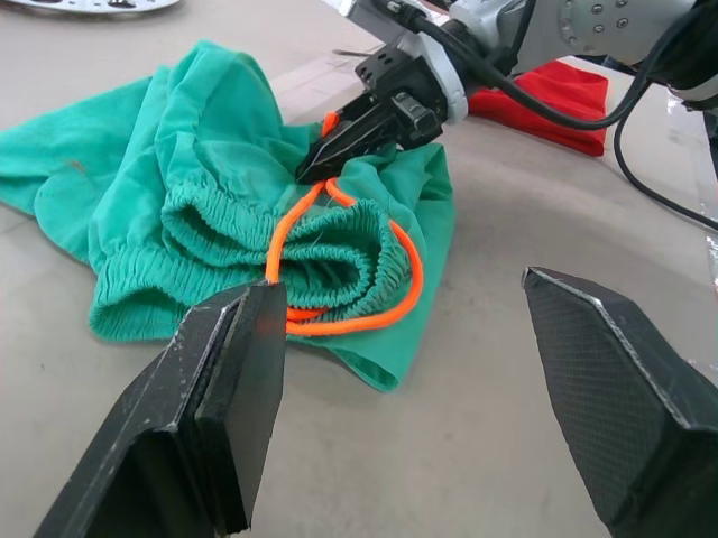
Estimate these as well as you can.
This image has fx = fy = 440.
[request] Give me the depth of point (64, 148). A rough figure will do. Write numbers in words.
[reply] twenty-four centimetres
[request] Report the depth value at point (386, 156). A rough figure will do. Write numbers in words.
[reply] twenty-six centimetres
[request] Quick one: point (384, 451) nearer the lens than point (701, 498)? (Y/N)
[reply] N
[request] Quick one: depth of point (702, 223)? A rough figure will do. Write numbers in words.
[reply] thirty-six centimetres
